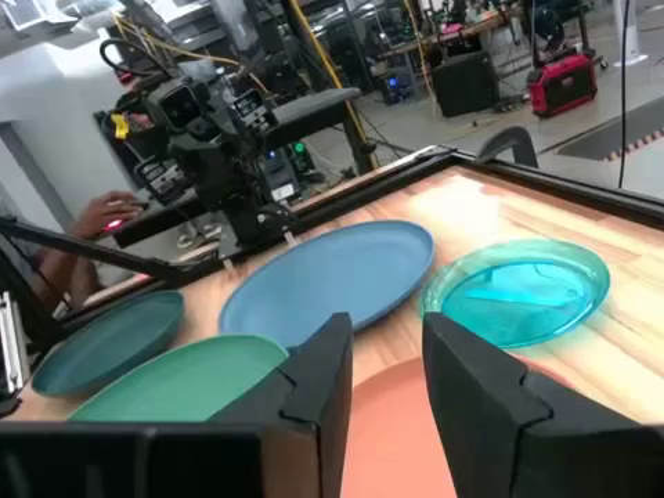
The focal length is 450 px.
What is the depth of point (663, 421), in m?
0.24
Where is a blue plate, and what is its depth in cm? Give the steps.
Location: (352, 271)
Edge pixels: (218, 323), (434, 251)
Size in the image = √((434 − 218)² + (323 − 251)²) = 228 px
Physical size ≈ 25.6 cm
Depth = focal length × physical size / size in the image = 450 × 25.6 / 228 = 50.5 cm
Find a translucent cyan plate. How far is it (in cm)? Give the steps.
Location: (524, 288)
Edge pixels: (438, 310), (608, 274)
Size in the image = √((608 − 438)² + (310 − 274)²) = 174 px
Physical size ≈ 14.3 cm
Depth = focal length × physical size / size in the image = 450 × 14.3 / 174 = 37.0 cm
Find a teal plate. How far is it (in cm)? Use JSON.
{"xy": [183, 386], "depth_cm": 42.5}
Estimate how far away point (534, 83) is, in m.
3.46
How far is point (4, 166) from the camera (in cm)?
443.3
